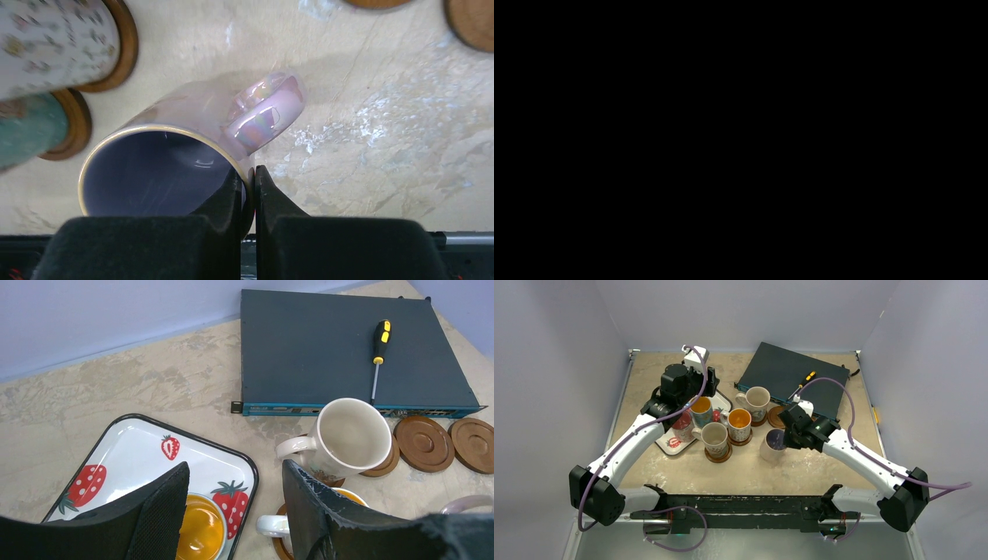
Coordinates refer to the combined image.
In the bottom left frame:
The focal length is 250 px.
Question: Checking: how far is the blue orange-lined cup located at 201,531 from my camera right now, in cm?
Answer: 27.5 cm

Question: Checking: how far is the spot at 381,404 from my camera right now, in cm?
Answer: 44.4 cm

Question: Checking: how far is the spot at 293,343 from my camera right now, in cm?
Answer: 48.7 cm

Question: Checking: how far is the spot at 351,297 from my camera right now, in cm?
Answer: 56.1 cm

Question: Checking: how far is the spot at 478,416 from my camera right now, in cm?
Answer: 50.3 cm

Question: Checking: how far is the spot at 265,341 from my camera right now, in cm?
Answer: 48.3 cm

